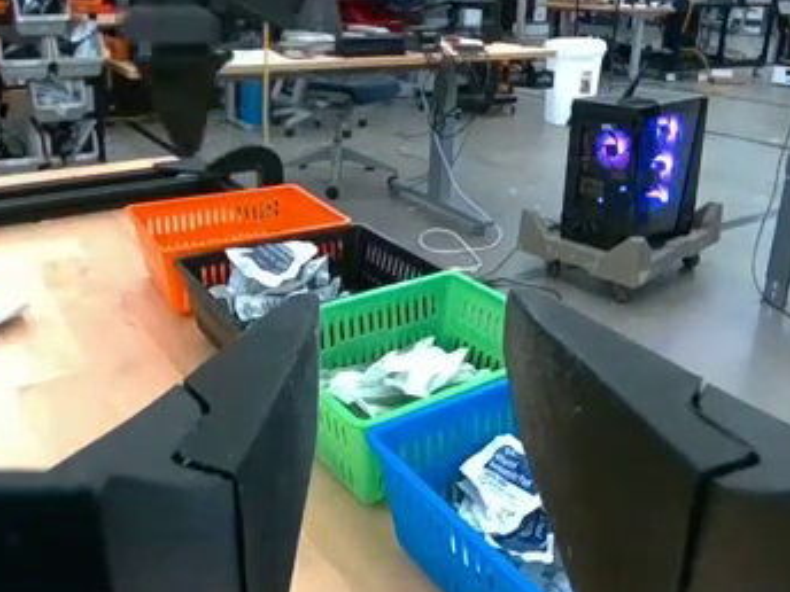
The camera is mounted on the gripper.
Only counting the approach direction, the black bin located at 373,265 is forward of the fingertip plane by 40.6cm.
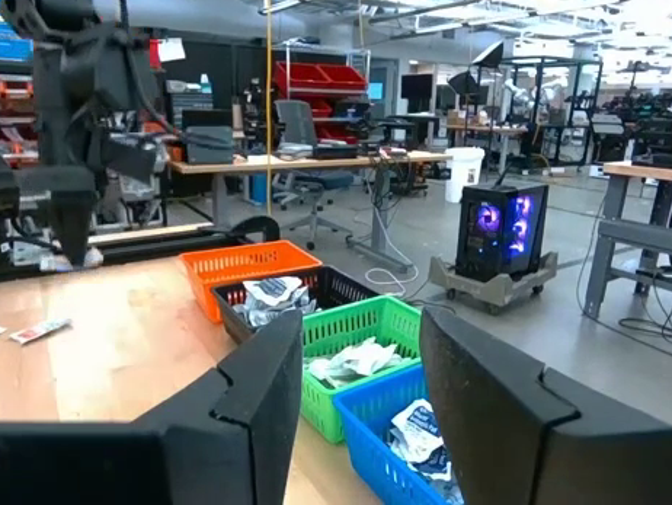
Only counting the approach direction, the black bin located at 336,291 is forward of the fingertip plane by 40.6cm.
